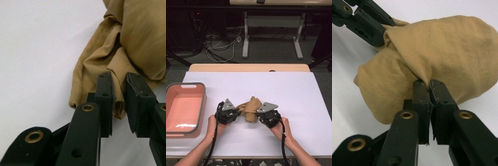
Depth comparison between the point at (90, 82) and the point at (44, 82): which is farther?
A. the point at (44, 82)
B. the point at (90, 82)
A. the point at (44, 82)
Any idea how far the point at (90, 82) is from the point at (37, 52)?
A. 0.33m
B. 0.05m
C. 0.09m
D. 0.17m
C. 0.09m
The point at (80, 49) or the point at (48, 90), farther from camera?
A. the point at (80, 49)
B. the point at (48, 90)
A. the point at (80, 49)
